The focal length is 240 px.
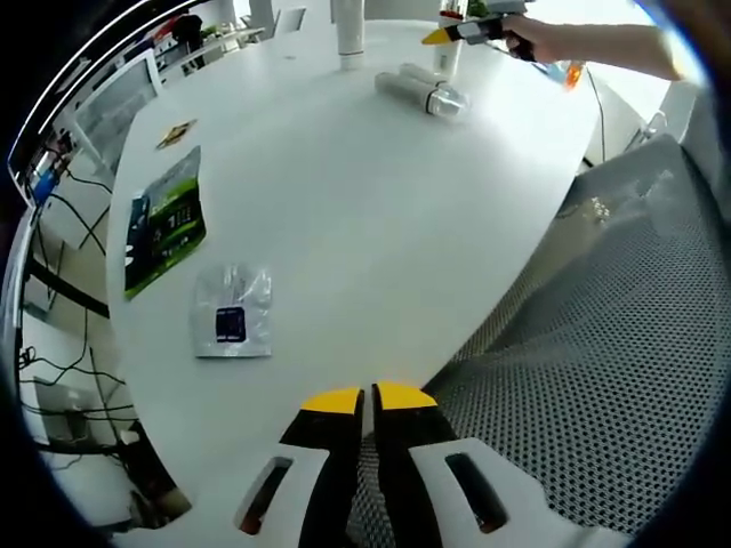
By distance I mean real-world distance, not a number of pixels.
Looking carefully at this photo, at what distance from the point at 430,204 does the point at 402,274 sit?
0.061 metres

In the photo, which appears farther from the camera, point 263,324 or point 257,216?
point 257,216

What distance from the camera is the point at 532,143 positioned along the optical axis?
21.9 centimetres

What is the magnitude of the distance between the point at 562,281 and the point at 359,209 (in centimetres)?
17.0

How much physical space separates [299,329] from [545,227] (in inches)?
8.17

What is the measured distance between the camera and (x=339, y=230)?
16.1 centimetres

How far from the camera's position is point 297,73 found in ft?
0.980

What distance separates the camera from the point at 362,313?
0.139 m

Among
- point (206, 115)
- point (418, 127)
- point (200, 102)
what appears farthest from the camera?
point (200, 102)

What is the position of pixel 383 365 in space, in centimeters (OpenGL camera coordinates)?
(0.7, -5.1, -12.7)

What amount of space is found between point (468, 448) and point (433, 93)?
0.960 ft

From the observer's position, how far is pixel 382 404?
0.088 meters

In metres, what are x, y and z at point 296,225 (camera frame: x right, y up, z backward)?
(-0.052, 0.034, -0.163)

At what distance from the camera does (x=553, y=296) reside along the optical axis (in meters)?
0.144

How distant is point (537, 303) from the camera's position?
5.65 inches

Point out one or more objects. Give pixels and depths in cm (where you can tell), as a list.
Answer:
- counter (377,207): 16.9 cm
- chair (617,331)

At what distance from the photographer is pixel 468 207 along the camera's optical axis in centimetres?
17.1

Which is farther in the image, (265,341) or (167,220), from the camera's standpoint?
(167,220)
